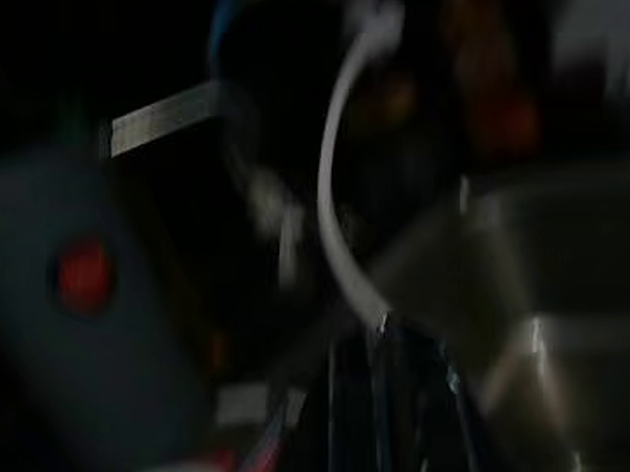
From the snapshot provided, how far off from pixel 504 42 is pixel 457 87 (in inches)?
2.95

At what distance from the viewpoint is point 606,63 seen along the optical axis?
87.2 centimetres

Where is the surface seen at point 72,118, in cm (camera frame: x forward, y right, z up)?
(57.8, -19.8, 9.6)

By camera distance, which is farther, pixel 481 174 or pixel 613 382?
pixel 481 174

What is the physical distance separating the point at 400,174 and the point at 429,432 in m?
0.766

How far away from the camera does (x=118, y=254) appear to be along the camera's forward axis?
0.483 meters

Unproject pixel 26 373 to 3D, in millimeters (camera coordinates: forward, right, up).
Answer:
(478, -193, -92)

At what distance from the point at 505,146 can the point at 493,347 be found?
0.804 feet

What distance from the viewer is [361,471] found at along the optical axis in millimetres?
75

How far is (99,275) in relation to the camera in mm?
468

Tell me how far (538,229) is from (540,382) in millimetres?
166

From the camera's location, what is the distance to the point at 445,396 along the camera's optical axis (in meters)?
0.085

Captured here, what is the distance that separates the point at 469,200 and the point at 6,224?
52.0cm

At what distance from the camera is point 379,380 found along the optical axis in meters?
0.089

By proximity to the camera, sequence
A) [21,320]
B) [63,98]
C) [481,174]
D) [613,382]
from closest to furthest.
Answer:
[21,320], [63,98], [613,382], [481,174]

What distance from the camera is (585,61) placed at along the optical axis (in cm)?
87.4

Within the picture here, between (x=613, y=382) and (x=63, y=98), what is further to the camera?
(x=613, y=382)

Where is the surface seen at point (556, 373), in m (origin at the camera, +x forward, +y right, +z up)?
(0.765, 0.260, -0.149)

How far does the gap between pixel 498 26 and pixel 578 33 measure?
0.169 m

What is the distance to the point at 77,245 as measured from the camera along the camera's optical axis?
1.516ft

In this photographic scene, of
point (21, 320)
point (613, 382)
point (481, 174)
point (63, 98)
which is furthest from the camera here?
point (481, 174)

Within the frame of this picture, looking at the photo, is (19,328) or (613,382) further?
(613,382)

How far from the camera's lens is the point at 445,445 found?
78 millimetres
